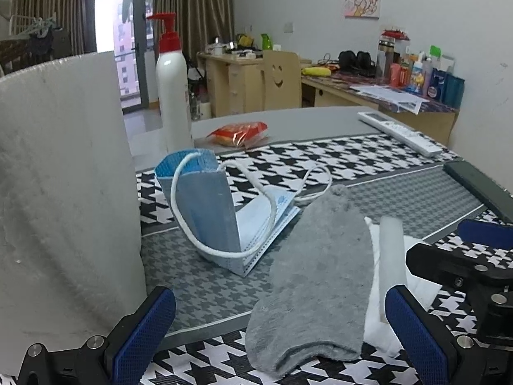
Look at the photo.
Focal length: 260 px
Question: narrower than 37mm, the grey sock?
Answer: No.

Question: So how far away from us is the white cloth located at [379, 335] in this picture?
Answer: 145mm.

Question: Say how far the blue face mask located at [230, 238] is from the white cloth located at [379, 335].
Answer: 118mm.

